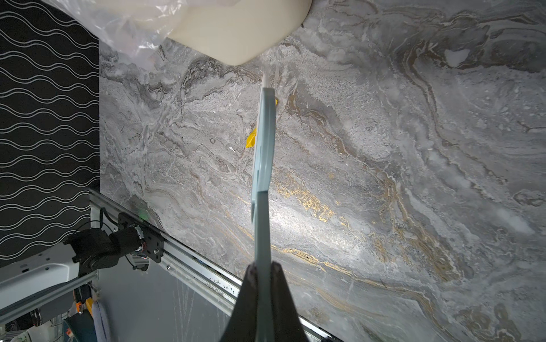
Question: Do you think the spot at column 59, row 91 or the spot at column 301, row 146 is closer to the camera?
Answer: spot at column 301, row 146

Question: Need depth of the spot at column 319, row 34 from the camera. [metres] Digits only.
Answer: 0.279

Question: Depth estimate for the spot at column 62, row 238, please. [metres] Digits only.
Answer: 0.635

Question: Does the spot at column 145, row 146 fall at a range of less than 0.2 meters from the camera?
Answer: no

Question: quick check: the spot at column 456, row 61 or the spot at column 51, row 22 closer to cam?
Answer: spot at column 456, row 61

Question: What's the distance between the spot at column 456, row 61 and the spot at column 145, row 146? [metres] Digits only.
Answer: 0.603

